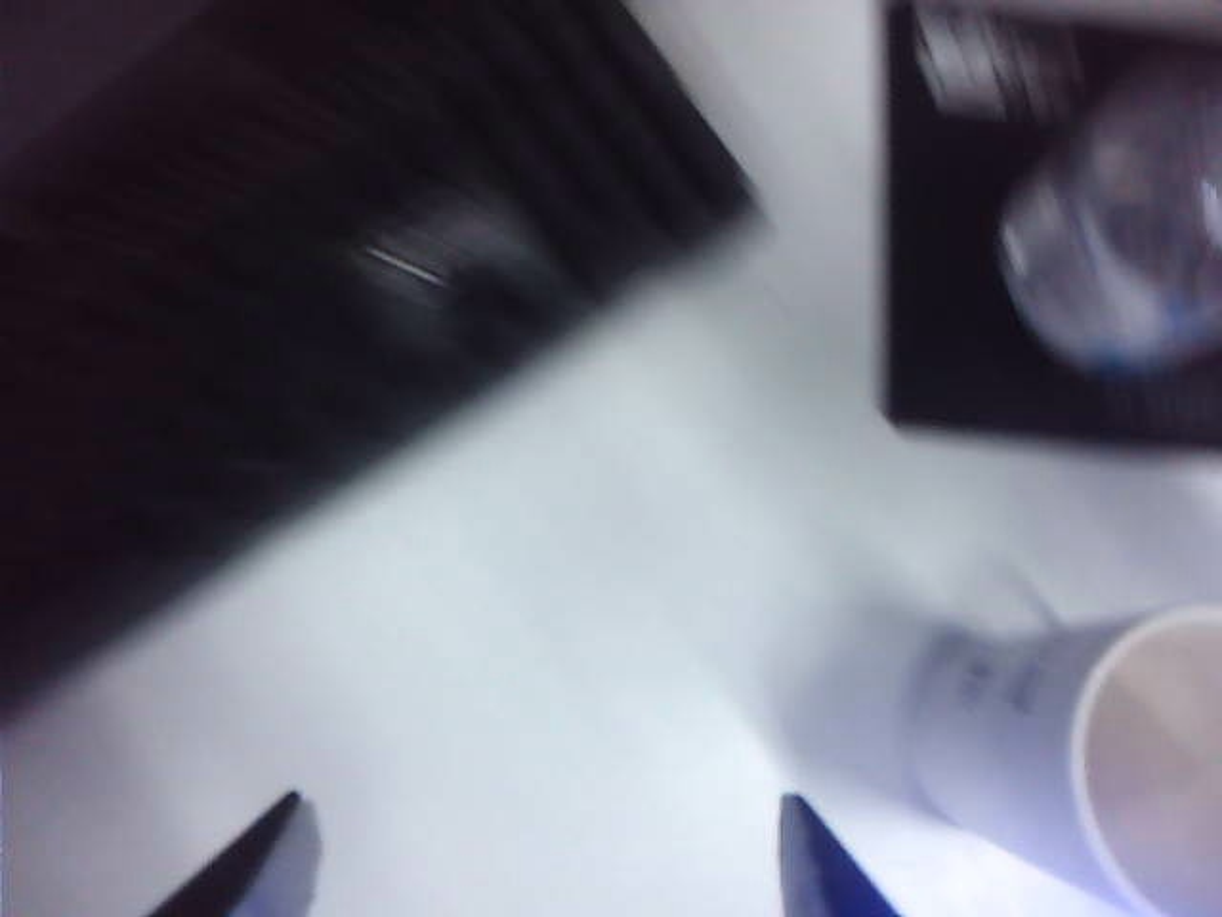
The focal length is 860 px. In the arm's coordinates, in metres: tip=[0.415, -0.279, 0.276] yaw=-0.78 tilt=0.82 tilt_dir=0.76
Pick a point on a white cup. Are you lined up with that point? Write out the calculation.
White cup: at (1072, 744)
Going straight down, the gripper lands at: (571, 760)
Offset right in the image ≈ 0.128 m
Offset up in the image ≈ 0.010 m
Image right, in the arm's axes = (cos(yaw), sin(yaw)) = (cos(-0.78), sin(-0.78)) = (0.711, -0.703)
Image up, in the arm's axes = (-sin(yaw), cos(yaw)) = (0.703, 0.711)
Move = offset right × image right + offset up × image up = 0.128 × (0.711, -0.703) + 0.010 × (0.703, 0.711) = (0.098, -0.083) m
Target = tip + move = (0.415, -0.279) + (0.098, -0.083) = (0.513, -0.362) m
Distance to move = √(0.098² + (-0.083)²) = 0.128 m
Lined up (within 0.02 m)? 0.128 ≥ 0.02, so no
